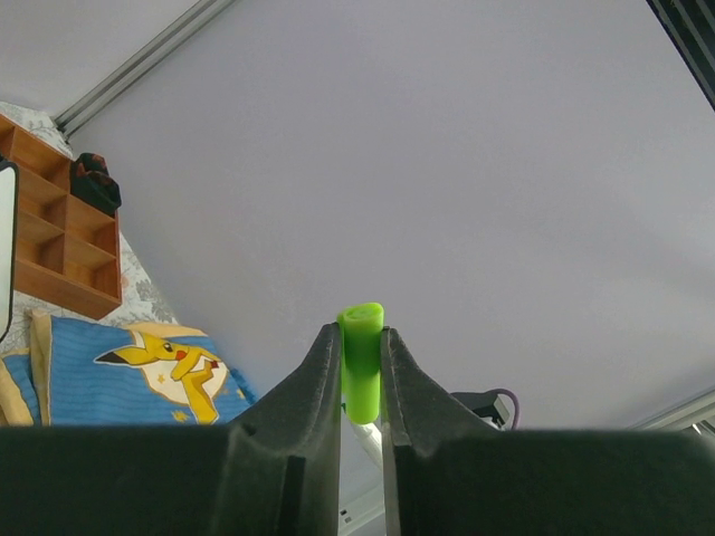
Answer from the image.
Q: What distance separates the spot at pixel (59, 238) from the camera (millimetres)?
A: The camera is 671 mm from the spot at pixel (59, 238).
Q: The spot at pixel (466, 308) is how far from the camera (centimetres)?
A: Around 84.3 cm.
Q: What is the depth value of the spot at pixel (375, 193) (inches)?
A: Its depth is about 33.6 in.
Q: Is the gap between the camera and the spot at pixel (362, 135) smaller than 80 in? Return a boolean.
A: true
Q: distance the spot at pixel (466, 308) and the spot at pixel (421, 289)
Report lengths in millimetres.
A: About 85 mm.
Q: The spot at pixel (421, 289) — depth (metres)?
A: I'd estimate 0.855 m.
